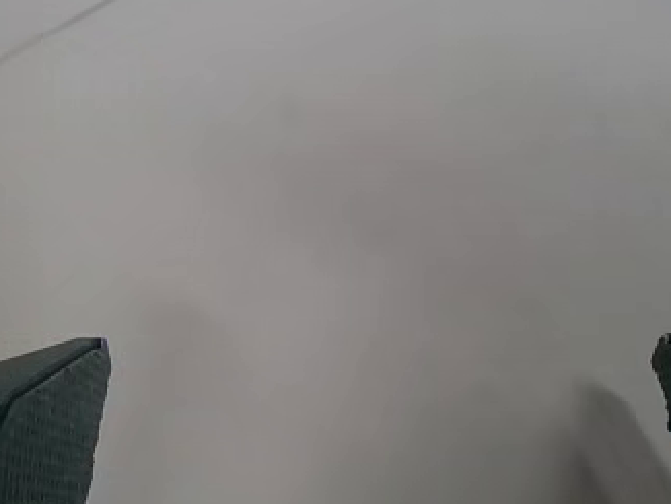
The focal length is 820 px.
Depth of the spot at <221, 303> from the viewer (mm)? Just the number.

126

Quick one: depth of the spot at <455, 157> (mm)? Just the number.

142

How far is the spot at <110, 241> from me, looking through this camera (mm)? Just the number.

136

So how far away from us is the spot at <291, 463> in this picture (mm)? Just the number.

108

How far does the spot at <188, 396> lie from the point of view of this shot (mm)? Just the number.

115

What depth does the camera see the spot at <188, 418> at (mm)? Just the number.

112

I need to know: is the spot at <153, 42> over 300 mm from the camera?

No

